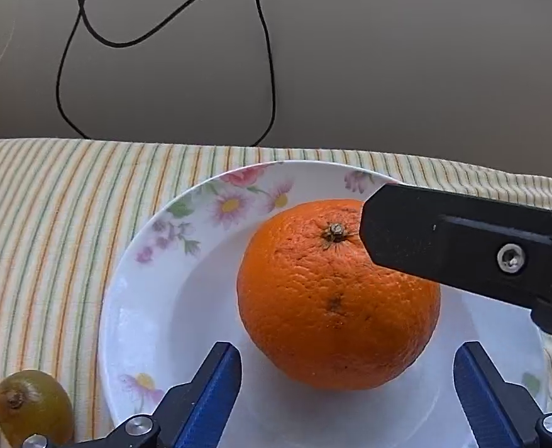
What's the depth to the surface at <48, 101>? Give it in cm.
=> 39.5 cm.
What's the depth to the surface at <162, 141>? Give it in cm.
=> 45.7 cm.
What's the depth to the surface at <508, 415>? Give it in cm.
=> 6.7 cm.
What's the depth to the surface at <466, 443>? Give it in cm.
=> 11.6 cm.
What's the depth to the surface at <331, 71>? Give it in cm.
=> 40.8 cm.
